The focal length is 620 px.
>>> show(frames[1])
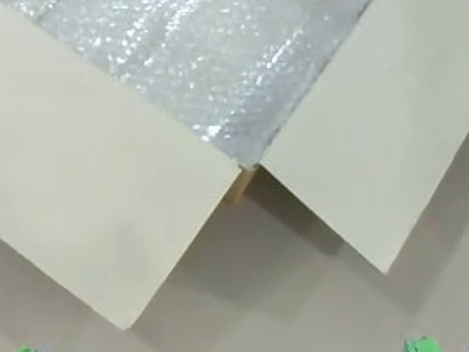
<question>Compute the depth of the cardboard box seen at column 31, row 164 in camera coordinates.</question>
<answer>About 38.8 cm.</answer>
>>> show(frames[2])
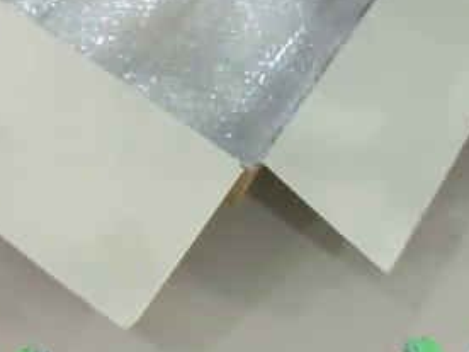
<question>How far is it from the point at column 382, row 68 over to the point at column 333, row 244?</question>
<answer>About 14.6 cm.</answer>
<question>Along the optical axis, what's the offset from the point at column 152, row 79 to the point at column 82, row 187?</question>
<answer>About -11.1 cm.</answer>
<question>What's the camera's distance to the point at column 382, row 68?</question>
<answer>About 41.9 cm.</answer>
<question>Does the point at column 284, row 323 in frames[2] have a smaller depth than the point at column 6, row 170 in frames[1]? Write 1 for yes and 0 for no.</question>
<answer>0</answer>
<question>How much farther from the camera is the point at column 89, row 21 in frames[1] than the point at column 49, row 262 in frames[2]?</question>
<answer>12.2 cm.</answer>
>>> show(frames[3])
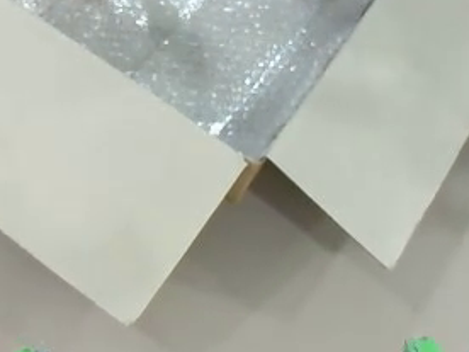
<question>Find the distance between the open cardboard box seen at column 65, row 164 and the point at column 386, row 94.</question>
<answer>About 22.2 cm.</answer>
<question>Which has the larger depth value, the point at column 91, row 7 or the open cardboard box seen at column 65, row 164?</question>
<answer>The point at column 91, row 7.</answer>
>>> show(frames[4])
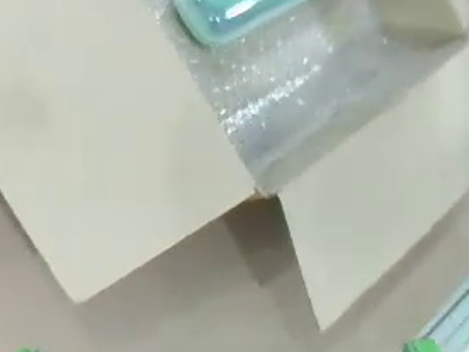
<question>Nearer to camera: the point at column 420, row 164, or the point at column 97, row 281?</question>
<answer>The point at column 97, row 281.</answer>
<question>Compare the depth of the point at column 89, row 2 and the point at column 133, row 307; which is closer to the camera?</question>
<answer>The point at column 89, row 2.</answer>
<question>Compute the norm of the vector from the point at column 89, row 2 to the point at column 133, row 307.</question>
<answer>About 21.8 cm.</answer>
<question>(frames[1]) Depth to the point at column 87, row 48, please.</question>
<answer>About 49.7 cm.</answer>
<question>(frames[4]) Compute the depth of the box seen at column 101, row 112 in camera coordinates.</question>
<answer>About 34.8 cm.</answer>
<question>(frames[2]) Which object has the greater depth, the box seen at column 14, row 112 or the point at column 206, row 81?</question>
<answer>The point at column 206, row 81.</answer>
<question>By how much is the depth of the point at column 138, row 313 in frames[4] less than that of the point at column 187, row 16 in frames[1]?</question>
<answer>7.7 cm.</answer>
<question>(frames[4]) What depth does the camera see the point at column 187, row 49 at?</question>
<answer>About 46.7 cm.</answer>
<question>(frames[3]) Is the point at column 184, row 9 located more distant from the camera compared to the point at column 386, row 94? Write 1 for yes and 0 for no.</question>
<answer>1</answer>
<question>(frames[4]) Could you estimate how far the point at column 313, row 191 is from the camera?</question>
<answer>About 38.9 cm.</answer>
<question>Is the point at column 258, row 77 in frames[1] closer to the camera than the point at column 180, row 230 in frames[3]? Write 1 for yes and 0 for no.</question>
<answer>0</answer>
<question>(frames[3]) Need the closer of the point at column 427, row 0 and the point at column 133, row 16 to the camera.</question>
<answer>The point at column 427, row 0.</answer>
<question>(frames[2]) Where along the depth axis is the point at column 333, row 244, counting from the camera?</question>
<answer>About 48.3 cm.</answer>
